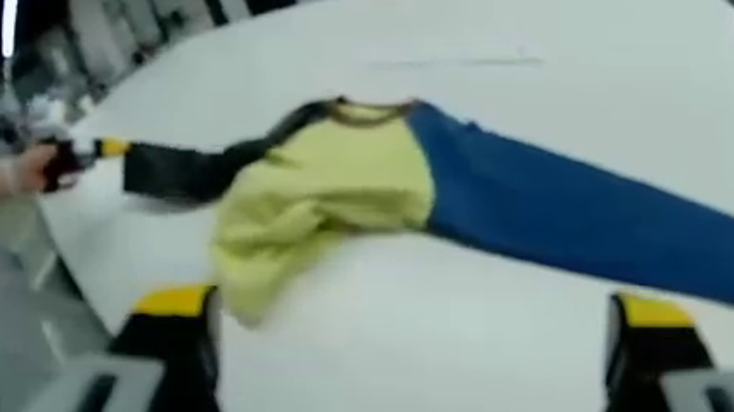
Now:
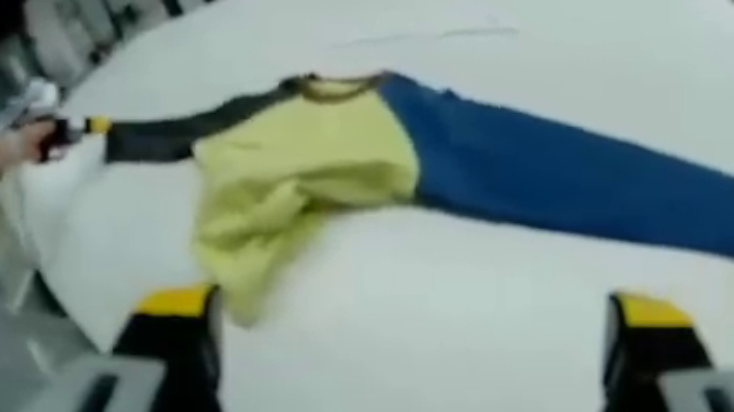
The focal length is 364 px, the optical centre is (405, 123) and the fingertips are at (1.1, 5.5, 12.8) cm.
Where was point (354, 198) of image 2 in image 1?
[367, 220]
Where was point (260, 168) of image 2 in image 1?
[283, 185]
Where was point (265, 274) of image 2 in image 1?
[274, 283]
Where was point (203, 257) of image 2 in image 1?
[218, 258]
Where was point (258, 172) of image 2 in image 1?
[281, 188]
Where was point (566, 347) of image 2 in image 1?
[568, 373]
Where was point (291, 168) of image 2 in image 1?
[313, 189]
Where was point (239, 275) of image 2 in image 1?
[248, 280]
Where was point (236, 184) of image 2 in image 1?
[259, 197]
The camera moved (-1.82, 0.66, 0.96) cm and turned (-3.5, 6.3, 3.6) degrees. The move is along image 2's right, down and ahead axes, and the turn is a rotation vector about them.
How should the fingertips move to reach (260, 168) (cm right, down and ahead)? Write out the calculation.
Match in image 1: (283, 185)
Lens distortion: too large to triangulate
Depth ≈ 30.6 cm
Right of the camera ≈ -13.0 cm
Down from the camera ≈ 4.0 cm
Offset = (right, down, depth) - fingertips = (-13.0, 4.0, 30.6) - (1.1, 5.5, 12.8) = (-14.1, -1.5, 17.8) cm
Would the fingertips close on that exact spot? no
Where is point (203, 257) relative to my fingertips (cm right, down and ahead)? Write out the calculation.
Match in image 1: (218, 258)
Lens distortion: too large to triangulate
Depth ≈ 24.6 cm
Right of the camera ≈ -16.2 cm
Down from the camera ≈ 10.7 cm
Offset = (right, down, depth) - fingertips = (-16.2, 10.7, 24.6) - (1.1, 5.5, 12.8) = (-17.3, 5.2, 11.8) cm
Would the fingertips close on that exact spot? no
